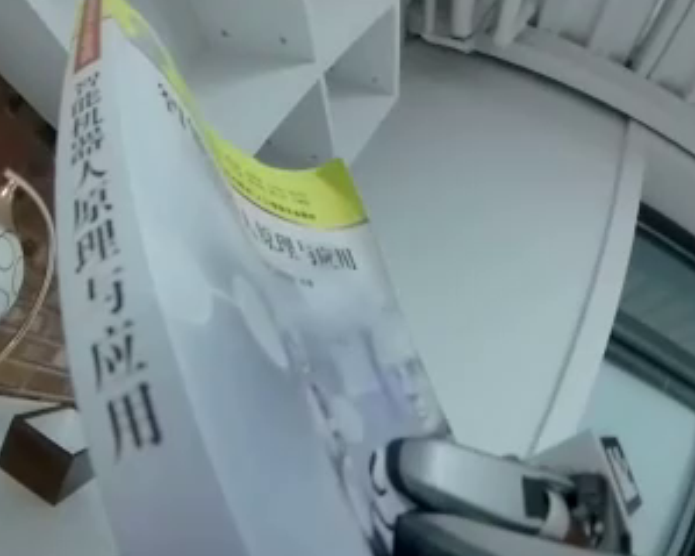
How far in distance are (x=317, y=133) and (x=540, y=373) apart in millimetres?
653

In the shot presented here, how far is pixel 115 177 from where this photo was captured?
0.253 feet

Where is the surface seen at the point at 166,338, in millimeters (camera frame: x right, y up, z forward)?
(-34, -11, 61)

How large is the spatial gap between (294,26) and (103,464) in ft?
1.396

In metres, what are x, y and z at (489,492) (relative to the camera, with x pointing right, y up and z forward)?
(0.060, -0.086, 0.121)

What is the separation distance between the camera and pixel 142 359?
0.059m

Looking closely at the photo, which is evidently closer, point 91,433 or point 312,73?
point 91,433

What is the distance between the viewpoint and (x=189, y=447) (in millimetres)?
53

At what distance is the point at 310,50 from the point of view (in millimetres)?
366

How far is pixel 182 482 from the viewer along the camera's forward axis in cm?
5.0

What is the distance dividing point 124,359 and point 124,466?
0.79 inches

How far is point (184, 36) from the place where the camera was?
303mm

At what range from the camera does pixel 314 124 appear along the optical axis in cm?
46.1

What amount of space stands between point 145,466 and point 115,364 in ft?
0.067

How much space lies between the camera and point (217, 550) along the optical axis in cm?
4.6

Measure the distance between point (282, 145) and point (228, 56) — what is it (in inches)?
5.99

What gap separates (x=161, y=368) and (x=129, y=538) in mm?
32

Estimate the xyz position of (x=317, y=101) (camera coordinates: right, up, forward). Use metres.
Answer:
(-0.037, 0.224, 0.432)

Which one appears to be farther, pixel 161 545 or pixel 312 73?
pixel 312 73

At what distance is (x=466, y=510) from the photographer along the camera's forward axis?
0.365ft
